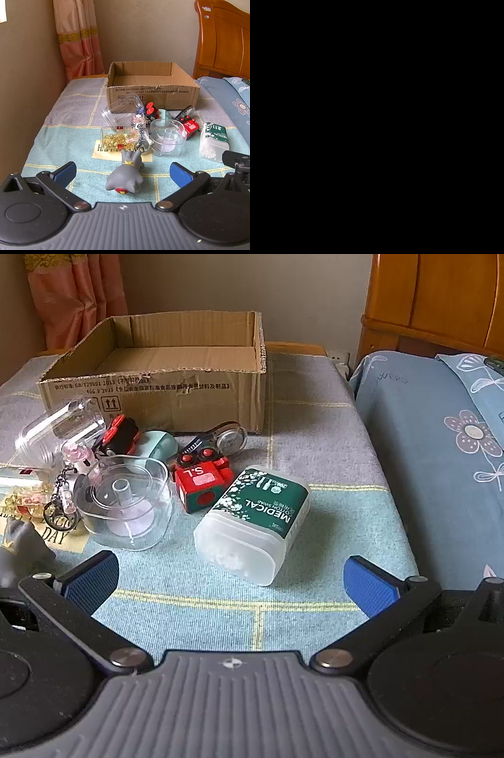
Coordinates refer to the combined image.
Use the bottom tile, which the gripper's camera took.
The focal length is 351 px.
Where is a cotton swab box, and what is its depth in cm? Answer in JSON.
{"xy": [253, 524], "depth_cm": 24.0}
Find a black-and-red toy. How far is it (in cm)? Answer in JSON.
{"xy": [119, 435], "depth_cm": 31.9}
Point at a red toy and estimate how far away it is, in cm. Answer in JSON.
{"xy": [202, 477], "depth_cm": 29.7}
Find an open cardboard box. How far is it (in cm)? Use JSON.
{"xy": [159, 392], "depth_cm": 34.5}
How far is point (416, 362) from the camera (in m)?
0.782
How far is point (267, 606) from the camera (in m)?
0.238
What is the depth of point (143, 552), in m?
0.272
